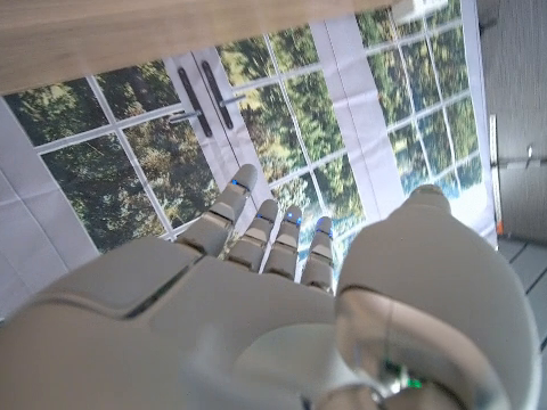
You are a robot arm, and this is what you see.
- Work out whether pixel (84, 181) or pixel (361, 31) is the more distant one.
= pixel (361, 31)
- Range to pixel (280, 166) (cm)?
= 59.2
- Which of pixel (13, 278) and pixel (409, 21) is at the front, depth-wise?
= pixel (13, 278)
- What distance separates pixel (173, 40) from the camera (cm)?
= 45.1
